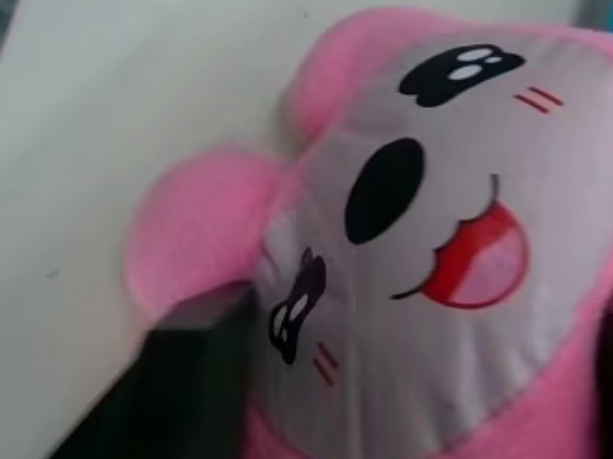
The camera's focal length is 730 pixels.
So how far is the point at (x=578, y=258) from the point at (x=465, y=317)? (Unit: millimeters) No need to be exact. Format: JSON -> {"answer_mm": 14}
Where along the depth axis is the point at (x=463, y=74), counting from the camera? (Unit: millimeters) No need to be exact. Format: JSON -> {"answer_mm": 92}
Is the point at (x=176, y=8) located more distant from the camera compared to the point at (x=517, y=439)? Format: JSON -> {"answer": true}
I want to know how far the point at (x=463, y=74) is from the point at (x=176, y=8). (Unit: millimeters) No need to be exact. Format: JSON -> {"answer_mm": 95}
